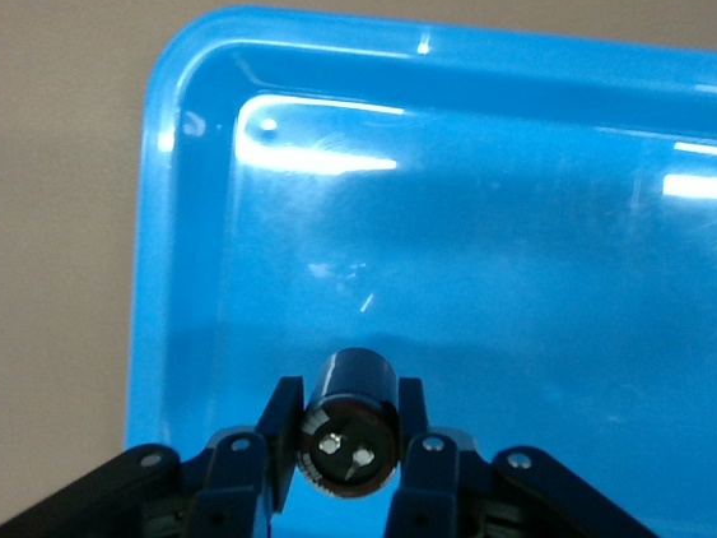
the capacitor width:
3 cm
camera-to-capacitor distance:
13 cm
